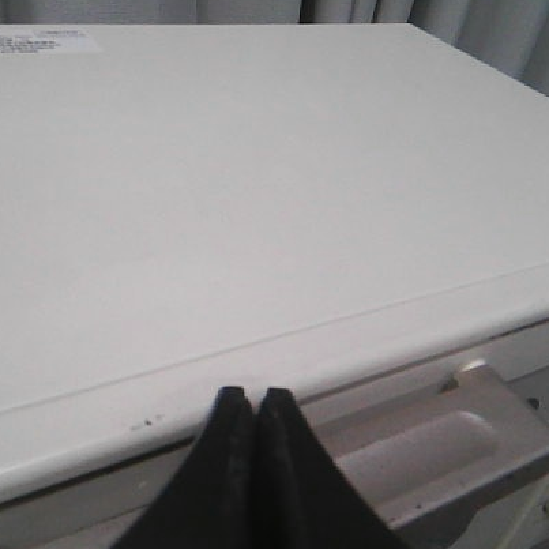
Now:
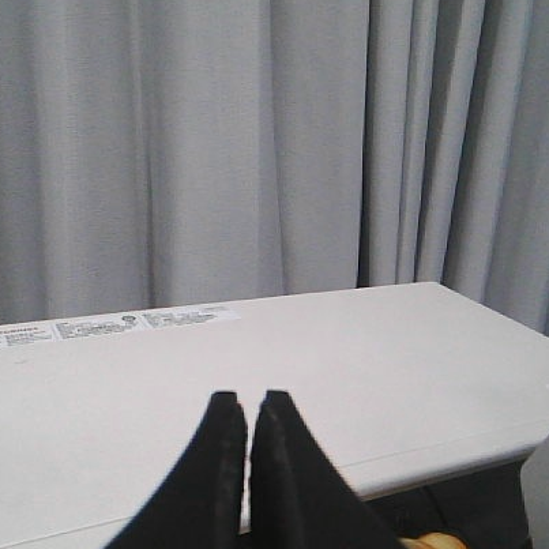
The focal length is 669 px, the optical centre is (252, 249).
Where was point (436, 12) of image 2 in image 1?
out of view
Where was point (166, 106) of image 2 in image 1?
out of view
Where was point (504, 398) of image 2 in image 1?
[538, 214]
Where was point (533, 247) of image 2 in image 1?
[520, 1]
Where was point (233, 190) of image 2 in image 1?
out of view
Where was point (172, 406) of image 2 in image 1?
out of view
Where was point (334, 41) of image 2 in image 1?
out of view
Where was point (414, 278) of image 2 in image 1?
[371, 30]
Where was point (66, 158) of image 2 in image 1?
out of view
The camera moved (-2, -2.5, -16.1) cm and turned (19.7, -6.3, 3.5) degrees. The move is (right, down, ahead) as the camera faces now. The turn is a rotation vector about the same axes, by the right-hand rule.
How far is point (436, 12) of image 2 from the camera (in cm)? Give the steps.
Match in image 1: out of view, so can't triangulate
Estimated depth ≈ 68.2 cm
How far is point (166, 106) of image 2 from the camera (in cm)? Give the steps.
Match in image 1: out of view, so can't triangulate
Estimated depth ≈ 57.5 cm
